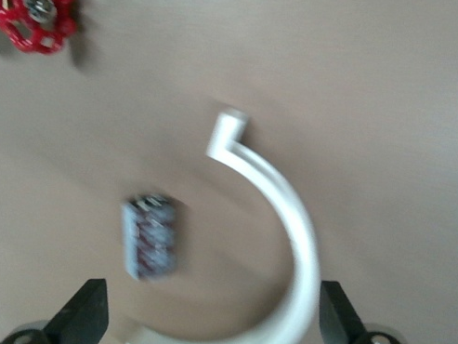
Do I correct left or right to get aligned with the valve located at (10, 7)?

left

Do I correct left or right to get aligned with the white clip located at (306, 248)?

right

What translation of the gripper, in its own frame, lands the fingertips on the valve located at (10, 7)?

left 3.9 inches, up 5.4 inches, forward 0.9 inches

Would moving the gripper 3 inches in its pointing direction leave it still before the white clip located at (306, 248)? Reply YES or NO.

NO

